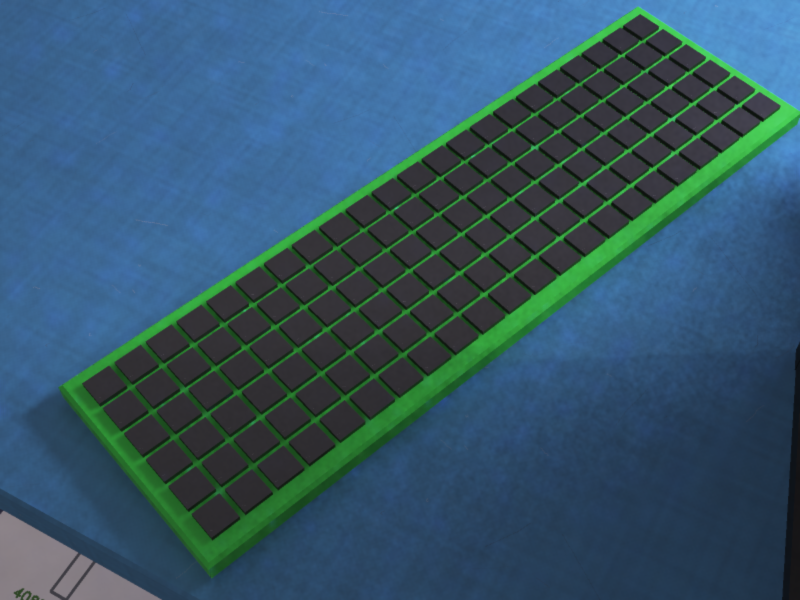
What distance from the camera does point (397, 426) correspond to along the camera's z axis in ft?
1.84

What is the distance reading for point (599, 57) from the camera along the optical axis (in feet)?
2.31

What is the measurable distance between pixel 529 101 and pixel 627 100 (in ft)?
0.19

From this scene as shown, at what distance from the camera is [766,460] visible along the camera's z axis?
0.56m

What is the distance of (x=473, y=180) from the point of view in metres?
0.65

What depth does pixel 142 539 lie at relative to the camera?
54.0cm

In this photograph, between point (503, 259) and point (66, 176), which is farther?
point (66, 176)

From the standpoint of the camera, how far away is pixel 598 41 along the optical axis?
0.72m

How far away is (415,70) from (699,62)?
17.6 centimetres

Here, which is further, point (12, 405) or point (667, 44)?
point (667, 44)

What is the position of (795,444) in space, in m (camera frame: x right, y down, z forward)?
(0.192, 0.070, 0.554)

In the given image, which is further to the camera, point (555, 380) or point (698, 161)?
point (698, 161)

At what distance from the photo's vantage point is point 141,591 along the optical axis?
1292 millimetres

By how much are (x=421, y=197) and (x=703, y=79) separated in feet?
0.64

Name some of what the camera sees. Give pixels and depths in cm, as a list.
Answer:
- keyboard (416, 282): 60.5 cm

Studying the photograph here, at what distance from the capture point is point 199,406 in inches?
22.28

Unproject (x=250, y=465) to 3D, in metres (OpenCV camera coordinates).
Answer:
(-0.072, 0.079, 0.546)

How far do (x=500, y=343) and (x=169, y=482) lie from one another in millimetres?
179
